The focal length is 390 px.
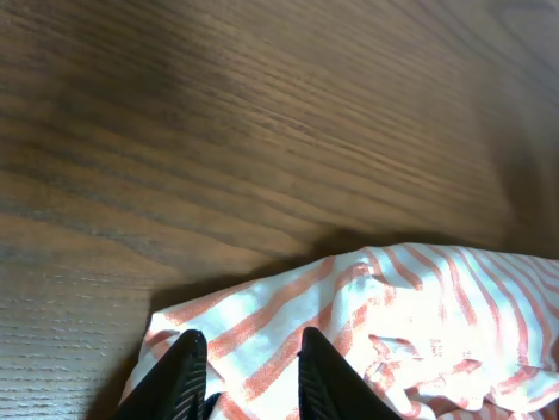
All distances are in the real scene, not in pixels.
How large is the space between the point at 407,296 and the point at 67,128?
0.196 meters

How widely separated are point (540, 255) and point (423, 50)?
0.742ft

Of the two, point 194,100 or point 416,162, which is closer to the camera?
point 194,100

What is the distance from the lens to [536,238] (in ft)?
1.235

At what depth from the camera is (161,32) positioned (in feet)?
0.615

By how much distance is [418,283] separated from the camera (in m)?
0.231

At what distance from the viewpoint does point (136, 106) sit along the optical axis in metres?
0.180

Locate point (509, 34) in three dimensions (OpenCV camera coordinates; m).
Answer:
(0.201, -0.154, 0.358)

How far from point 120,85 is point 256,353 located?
14.4cm

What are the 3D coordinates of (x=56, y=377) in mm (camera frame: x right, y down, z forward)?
(-97, 73, 159)

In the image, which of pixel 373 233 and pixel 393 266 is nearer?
pixel 393 266

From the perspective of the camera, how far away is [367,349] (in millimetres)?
218

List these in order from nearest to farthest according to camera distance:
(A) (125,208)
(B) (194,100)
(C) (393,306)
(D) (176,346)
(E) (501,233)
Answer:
(D) (176,346)
(A) (125,208)
(B) (194,100)
(C) (393,306)
(E) (501,233)

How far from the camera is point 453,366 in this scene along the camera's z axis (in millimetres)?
255

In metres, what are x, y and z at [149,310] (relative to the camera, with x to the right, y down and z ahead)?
(-0.063, 0.049, 0.181)

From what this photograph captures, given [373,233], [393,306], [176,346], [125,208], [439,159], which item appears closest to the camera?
[176,346]

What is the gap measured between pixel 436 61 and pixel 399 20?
0.148 ft

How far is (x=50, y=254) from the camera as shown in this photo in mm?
158

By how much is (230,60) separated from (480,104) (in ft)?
0.749

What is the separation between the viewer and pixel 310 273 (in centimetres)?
21.9

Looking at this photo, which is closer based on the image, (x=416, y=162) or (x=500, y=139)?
(x=416, y=162)

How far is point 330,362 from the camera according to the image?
7.5 centimetres

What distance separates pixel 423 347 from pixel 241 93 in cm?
18.3
